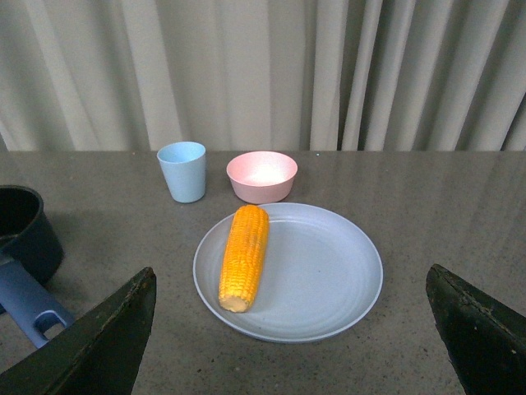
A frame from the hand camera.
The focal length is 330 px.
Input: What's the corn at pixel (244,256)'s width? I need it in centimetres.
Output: 4.8 centimeters.
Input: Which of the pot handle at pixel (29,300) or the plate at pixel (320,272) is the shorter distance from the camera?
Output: The pot handle.
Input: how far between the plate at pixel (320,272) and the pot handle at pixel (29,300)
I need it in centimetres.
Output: 30.2 centimeters.
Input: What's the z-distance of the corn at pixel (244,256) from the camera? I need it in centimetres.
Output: 37.6 centimeters.
